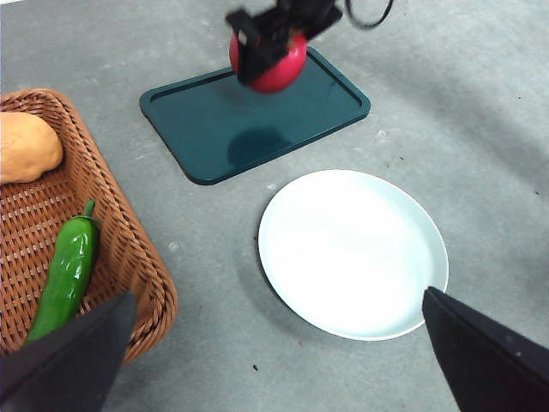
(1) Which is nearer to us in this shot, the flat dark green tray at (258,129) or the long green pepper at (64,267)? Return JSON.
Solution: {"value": "long green pepper"}
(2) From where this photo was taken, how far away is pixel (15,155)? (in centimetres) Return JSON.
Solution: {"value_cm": 34.5}
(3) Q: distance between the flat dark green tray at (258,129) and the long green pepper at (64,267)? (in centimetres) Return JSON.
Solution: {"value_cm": 26.2}
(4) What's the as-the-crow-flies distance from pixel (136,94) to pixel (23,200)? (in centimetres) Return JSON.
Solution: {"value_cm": 19.0}
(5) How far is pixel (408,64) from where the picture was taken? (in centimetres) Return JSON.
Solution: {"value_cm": 59.9}
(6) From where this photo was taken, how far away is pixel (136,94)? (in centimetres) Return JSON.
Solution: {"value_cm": 49.1}
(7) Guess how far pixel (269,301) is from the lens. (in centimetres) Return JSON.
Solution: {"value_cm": 35.4}
